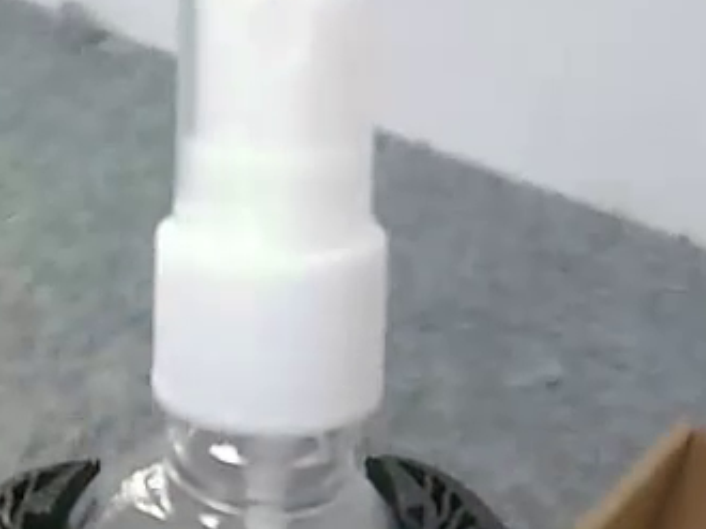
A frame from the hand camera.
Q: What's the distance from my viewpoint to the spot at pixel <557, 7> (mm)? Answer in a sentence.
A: In camera coordinates, the spot at pixel <557, 7> has a depth of 535 millimetres.
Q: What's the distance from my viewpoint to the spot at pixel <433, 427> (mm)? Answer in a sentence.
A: In camera coordinates, the spot at pixel <433, 427> has a depth of 428 millimetres.
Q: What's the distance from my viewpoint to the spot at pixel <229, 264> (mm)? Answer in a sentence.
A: In camera coordinates, the spot at pixel <229, 264> has a depth of 94 millimetres.
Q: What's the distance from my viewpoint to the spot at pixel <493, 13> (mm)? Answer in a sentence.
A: In camera coordinates, the spot at pixel <493, 13> has a depth of 551 millimetres.
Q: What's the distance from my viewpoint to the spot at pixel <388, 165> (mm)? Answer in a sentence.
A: In camera coordinates, the spot at pixel <388, 165> has a depth of 571 millimetres.
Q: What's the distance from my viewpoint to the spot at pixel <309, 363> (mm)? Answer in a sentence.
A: In camera coordinates, the spot at pixel <309, 363> has a depth of 96 millimetres.
